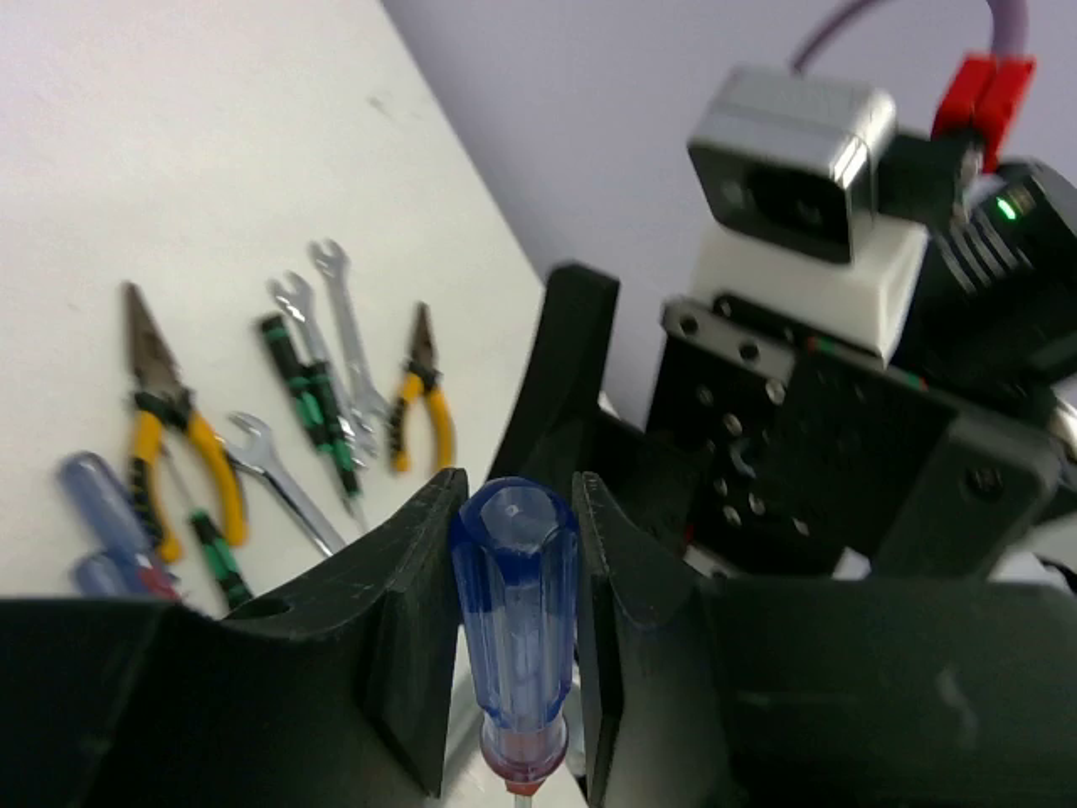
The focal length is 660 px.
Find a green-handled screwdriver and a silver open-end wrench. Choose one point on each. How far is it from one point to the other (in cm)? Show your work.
Green-handled screwdriver: pixel (214, 547), depth ≈ 36.4 cm
Silver open-end wrench: pixel (297, 303), depth ≈ 47.3 cm
Offset in the image plane ≈ 15.4 cm
Depth offset = 47.3 − 36.4 = 10.9 cm
Total distance = √(offset in the image plane² + depth offset²) = √(15.4² + 10.9²) = 18.9 cm
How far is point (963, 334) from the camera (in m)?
0.203
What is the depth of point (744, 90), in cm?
15.3
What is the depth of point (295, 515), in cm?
41.5
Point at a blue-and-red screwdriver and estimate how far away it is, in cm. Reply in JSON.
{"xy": [514, 537], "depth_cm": 11.8}
